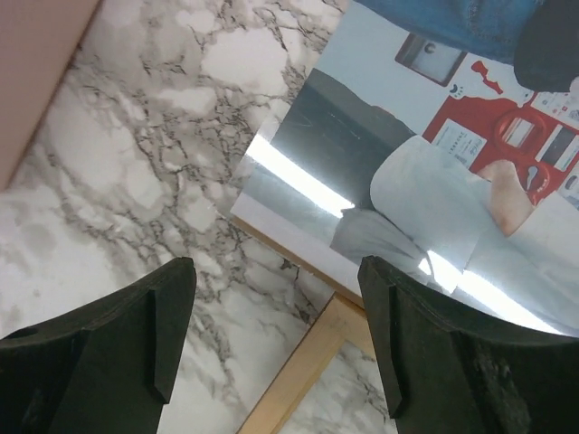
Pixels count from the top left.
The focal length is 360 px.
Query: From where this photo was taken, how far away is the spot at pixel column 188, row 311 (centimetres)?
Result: approximately 14.2 centimetres
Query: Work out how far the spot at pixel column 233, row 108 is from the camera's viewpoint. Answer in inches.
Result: approximately 8.6 inches
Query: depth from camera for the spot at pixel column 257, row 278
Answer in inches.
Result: approximately 8.5 inches
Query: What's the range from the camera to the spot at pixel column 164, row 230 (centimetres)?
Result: approximately 23.0 centimetres
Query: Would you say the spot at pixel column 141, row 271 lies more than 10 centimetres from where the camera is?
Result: yes
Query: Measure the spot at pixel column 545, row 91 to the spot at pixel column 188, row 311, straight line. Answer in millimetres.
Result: approximately 201 millimetres
